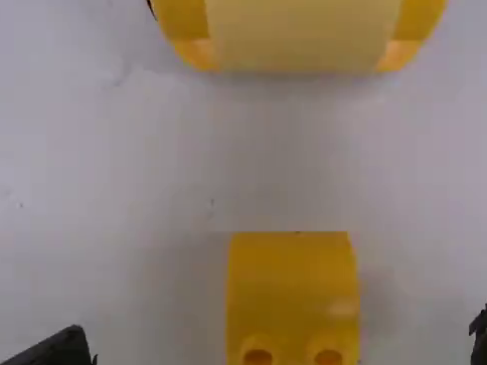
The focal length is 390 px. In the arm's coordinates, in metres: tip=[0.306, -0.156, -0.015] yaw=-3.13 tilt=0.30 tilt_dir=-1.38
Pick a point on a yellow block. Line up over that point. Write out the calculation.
Yellow block: pixel (292, 305)
Going straight down, the gripper lands at: (282, 345)
Gap right in the picture ≈ 0.003 m
Gap up in the picture ≈ 0.015 m
Picture right, in the arm's axes = (cos(yaw), sin(yaw)) = (cos(-3.13), sin(-3.13)) = (-1.000, -0.012)
Picture up, in the arm's axes = (-sin(yaw), cos(yaw)) = (0.012, -1.000)
Move = gap right × picture right + gap up × picture up = 0.003 × (-1.000, -0.012) + 0.015 × (0.012, -1.000) = (-0.003, -0.015) m
Target = tip + move = (0.306, -0.156) + (-0.003, -0.015) = (0.303, -0.171) m
Length of the move = √((-0.003)² + (-0.015)²) = 0.015 m
Lined up already (within 0.02 m)? 0.015 < 0.02, so yes
